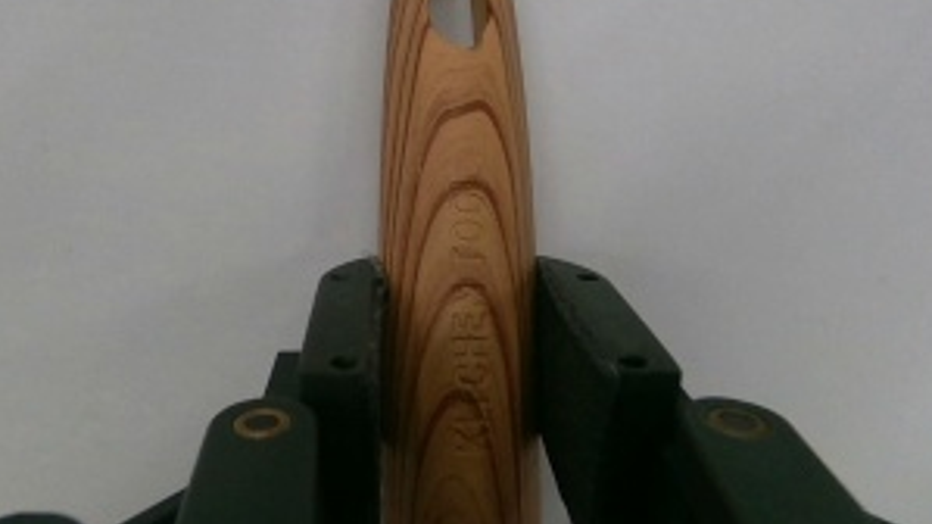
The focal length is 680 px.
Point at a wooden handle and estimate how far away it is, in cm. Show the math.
Position in the image: (453, 216)
Edges: (388, 278), (531, 277)
Size in the image = sqrt((531 - 388)**2 + (278 - 277)**2) = 143 px
Physical size ~ 2.0 cm
Distance from the camera = focal length * physical size / size in the image = 680 * 2.0 / 143 = 9.5 cm
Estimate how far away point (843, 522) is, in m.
0.06
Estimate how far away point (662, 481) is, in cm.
7.5
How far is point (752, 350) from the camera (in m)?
0.11
